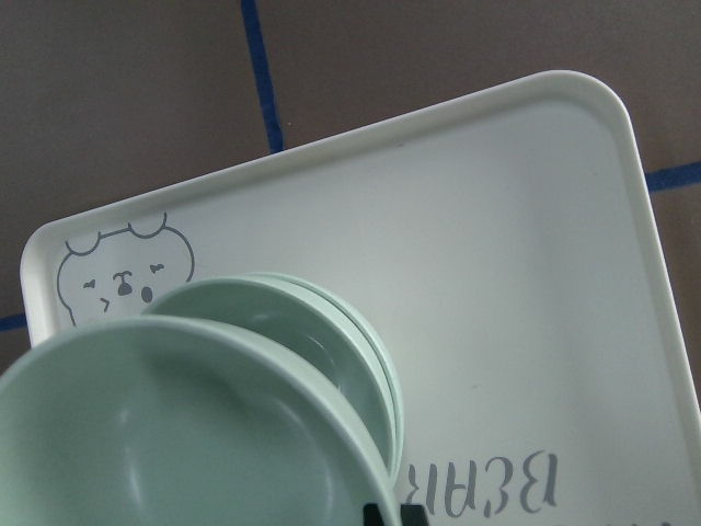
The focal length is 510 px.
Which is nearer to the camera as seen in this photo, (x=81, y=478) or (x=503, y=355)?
(x=81, y=478)

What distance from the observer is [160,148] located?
1.069ft

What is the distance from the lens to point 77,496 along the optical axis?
191 mm

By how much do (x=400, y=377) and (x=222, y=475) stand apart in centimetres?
11.2

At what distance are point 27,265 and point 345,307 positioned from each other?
23.1cm

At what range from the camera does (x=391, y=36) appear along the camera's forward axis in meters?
0.278

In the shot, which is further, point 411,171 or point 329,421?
point 411,171

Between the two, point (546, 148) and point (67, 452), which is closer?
point (67, 452)

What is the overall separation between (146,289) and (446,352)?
0.194m

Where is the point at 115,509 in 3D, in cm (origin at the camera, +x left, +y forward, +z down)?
(9.1, 19.5, 9.6)

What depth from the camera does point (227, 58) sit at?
1.017ft

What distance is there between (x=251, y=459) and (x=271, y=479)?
0.010 metres

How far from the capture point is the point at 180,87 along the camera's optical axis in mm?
321

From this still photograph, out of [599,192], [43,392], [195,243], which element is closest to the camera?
[43,392]

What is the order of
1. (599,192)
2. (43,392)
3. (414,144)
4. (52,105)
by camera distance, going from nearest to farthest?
(43,392)
(599,192)
(414,144)
(52,105)

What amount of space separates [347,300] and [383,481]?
4.77 inches

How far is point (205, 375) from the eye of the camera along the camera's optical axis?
18.9cm

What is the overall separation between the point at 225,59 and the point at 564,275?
0.763 feet

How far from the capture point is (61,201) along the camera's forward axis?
35.2cm

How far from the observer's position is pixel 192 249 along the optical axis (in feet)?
1.036

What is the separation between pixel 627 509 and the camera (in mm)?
240

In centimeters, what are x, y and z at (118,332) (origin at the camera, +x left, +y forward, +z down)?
(8.3, 18.1, 2.6)

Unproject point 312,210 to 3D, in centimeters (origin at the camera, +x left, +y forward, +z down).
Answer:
(2.2, 29.1, -2.9)
